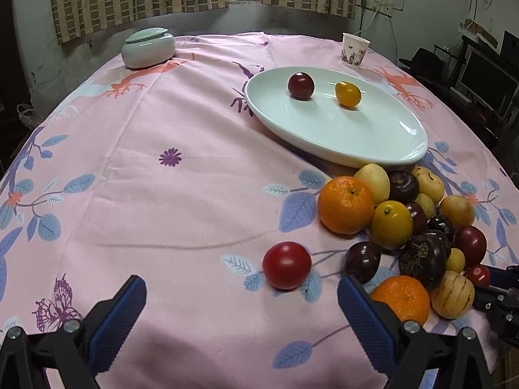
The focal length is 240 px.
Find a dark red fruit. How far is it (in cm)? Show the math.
Position in the image: (287, 262)
Edge pixels: (269, 282), (304, 247)
Size in the image = √((304 − 269)² + (282 − 247)²) = 49 px
Physical size ≈ 3.2 cm
Depth = focal length × physical size / size in the image = 240 × 3.2 / 49 = 15.7 cm
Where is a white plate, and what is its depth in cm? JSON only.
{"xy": [381, 132], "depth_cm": 27.5}
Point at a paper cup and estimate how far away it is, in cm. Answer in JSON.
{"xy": [355, 47], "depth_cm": 42.1}
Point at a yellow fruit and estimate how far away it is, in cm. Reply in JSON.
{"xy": [391, 220], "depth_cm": 15.0}
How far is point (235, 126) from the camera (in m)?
0.272
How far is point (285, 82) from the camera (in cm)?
33.0
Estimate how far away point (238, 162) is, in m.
0.237
